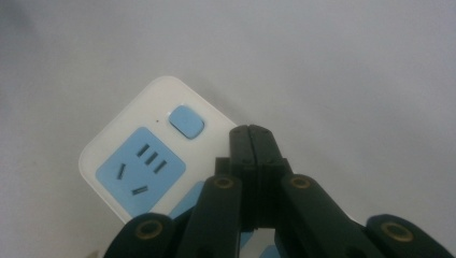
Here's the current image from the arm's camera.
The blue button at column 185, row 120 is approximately 0.5 in in width.
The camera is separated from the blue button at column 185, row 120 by 4.7 in.
